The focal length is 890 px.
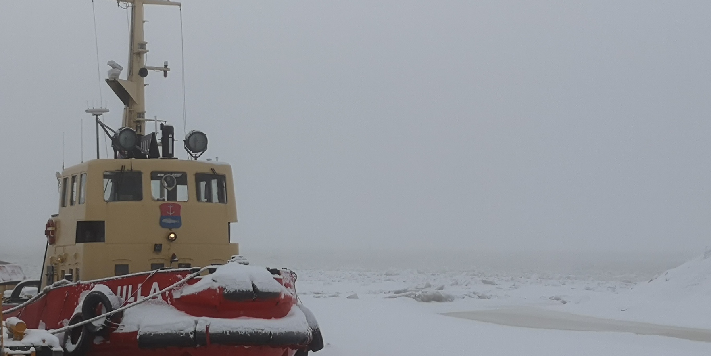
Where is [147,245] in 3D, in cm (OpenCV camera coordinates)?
(-363, 117, 1512)

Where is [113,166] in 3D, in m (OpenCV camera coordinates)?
(-4.23, -0.21, 15.10)

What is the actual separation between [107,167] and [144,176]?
0.67m

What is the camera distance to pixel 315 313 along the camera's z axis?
93.4 ft

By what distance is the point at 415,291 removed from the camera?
165 ft

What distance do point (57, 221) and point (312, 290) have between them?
3739 cm

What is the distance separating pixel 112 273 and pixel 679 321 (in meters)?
19.8

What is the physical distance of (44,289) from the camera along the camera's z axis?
1600 centimetres

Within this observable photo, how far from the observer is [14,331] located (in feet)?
43.3

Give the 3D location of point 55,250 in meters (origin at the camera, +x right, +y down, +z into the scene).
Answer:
(-5.85, 1.42, 16.67)

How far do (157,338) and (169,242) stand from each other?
115 inches

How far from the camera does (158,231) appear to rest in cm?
1519

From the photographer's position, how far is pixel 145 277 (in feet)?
44.3

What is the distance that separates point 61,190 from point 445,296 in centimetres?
2827

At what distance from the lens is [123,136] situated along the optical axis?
1525cm

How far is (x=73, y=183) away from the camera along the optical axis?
634 inches

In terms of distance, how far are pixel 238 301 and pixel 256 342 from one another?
2.20 feet

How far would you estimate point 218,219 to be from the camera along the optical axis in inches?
629
